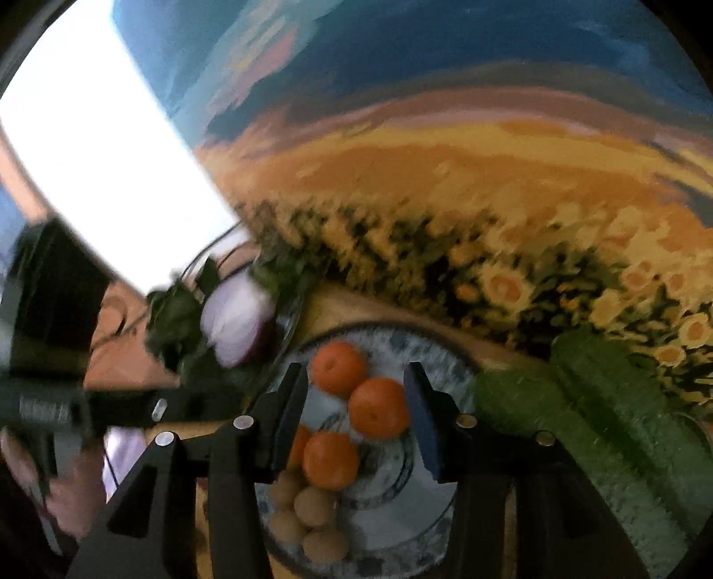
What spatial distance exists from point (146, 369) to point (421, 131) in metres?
0.468

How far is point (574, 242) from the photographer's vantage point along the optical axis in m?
0.074

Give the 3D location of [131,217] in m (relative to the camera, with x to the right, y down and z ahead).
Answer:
(-0.389, -0.141, 0.339)

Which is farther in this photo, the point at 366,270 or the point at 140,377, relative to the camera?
the point at 140,377

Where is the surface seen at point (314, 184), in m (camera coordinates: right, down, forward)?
(-0.024, -0.065, 0.145)

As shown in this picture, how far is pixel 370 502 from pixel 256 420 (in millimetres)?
95

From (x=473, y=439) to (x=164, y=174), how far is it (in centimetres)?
46.5

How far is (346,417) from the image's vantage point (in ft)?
0.528

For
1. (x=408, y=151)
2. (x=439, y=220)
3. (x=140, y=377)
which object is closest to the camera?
(x=408, y=151)

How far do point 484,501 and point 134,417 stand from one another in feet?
0.403

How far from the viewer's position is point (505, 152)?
6.9 cm

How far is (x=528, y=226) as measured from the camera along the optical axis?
84 millimetres

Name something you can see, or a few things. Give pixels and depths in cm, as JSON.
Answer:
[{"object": "oranges", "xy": [378, 413], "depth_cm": 12.9}]

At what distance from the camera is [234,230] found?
1.237 feet

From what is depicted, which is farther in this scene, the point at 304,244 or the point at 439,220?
the point at 304,244

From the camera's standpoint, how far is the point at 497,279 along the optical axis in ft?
0.382

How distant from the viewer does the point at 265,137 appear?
0.435ft

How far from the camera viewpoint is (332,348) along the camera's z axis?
16.3 cm
